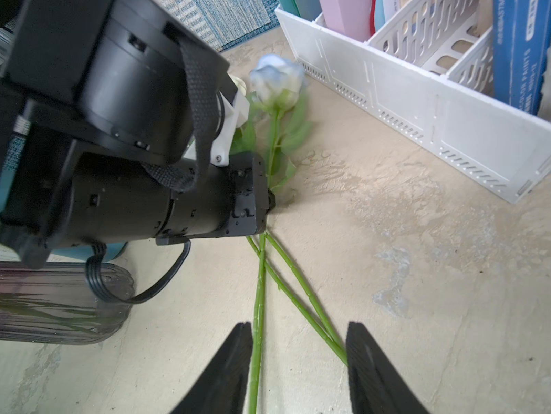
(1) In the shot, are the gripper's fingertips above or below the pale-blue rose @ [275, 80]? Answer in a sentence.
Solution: In the shot, the gripper's fingertips are below the pale-blue rose @ [275, 80].
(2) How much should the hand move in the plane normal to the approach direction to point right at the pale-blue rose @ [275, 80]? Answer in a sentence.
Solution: The alignment correction needed for the pale-blue rose @ [275, 80] in the gripper's own frame is 3.2cm left and 8.8cm up.
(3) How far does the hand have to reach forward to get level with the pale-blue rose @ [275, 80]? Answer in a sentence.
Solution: Depth-wise, along the approach, the pale-blue rose @ [275, 80] lies in front of the fingers by 26.9cm.
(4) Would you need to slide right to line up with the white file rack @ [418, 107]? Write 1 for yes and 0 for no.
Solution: 1
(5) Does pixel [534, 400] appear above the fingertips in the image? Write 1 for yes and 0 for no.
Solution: 0.
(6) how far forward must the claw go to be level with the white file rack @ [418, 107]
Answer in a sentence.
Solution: In the gripper's forward direction, the gap from the tips to the white file rack @ [418, 107] measures 16.6cm.
